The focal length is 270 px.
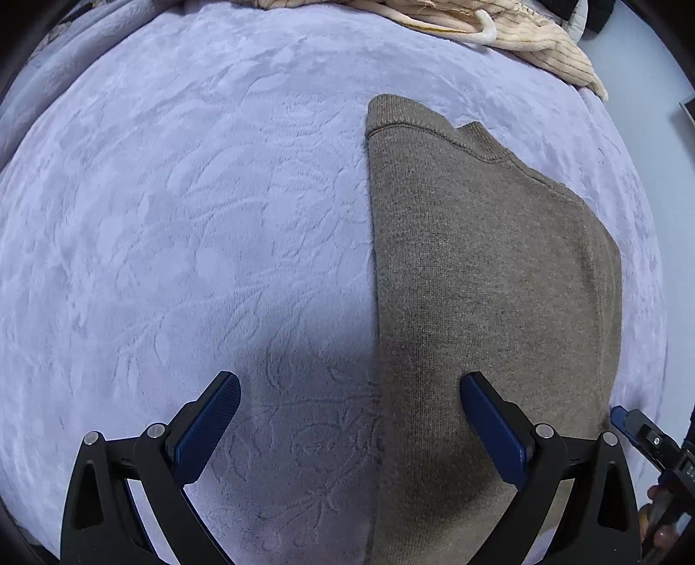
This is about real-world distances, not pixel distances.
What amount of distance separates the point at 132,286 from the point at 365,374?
0.482 ft

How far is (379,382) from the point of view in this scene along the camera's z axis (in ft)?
0.456

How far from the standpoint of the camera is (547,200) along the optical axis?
15.7 centimetres

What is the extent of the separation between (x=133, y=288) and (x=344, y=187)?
140 millimetres

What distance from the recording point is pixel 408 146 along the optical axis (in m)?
0.130

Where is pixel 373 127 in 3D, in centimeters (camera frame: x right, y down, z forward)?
(1.5, -9.9, 13.7)

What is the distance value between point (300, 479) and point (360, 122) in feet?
0.729

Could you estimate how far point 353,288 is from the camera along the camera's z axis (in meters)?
0.142

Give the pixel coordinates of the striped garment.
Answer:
[534,39]

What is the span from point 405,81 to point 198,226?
186mm

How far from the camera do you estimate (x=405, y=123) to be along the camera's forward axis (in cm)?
13.0

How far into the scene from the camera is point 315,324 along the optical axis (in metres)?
0.137

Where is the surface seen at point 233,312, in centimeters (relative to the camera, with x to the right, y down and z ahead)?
(-6.0, 1.0, 13.1)

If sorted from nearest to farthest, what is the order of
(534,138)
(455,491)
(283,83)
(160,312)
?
(455,491) → (160,312) → (283,83) → (534,138)

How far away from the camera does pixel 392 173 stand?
132 mm

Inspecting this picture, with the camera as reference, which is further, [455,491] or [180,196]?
[180,196]

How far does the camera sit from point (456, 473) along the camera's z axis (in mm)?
96

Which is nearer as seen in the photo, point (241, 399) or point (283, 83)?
point (241, 399)
